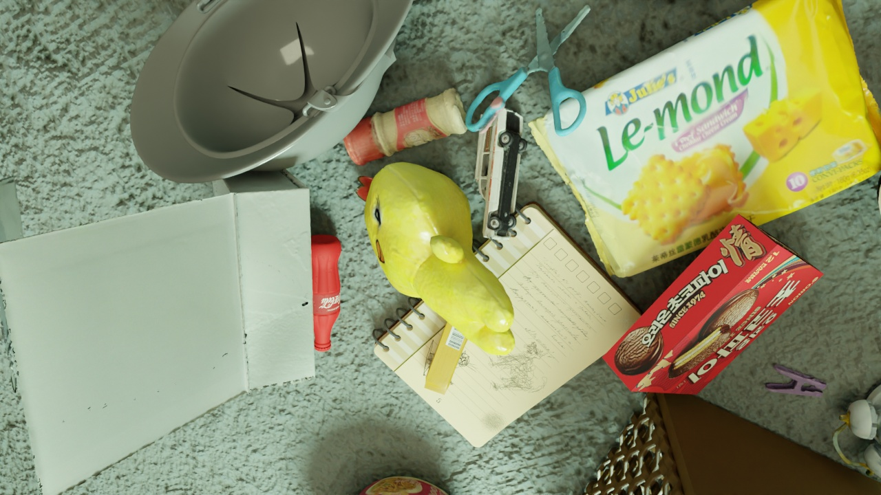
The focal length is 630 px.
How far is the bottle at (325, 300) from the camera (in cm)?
63.1
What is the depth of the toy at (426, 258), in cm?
53.5
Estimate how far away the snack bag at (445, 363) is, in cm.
60.5
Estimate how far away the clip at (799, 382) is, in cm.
58.5
